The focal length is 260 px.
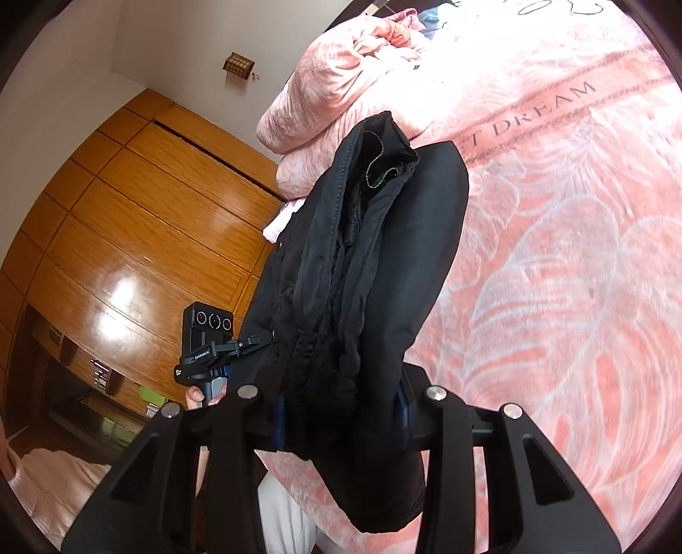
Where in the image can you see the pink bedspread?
[576, 256]

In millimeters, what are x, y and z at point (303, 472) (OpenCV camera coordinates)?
(-53, 260, 275)

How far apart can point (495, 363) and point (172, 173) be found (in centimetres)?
245.7

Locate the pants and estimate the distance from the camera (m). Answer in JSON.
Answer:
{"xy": [384, 264], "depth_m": 0.103}

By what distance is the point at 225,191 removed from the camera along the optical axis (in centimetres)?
206.4

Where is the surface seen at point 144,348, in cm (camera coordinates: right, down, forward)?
(-139.4, 49.1, 139.6)

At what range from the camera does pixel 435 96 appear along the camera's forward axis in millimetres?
535

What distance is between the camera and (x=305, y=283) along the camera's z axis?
0.102m

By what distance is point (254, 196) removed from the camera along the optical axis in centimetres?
222.4

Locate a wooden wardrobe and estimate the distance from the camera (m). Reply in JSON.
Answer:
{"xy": [149, 213], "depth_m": 1.601}

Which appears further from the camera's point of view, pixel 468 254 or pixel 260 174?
pixel 260 174

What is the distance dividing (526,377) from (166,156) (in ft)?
8.586

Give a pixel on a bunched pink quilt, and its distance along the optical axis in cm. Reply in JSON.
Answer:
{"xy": [341, 85], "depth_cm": 51.3}

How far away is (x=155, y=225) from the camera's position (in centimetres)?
162.1

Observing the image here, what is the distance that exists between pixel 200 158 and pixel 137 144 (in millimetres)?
683

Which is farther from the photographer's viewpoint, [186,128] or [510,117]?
[186,128]

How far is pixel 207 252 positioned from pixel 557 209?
211.9 cm

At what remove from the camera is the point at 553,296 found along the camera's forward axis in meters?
0.162

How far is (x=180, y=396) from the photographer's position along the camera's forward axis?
146.7 cm

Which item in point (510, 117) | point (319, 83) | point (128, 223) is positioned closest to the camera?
point (510, 117)

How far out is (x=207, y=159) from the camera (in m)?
2.001
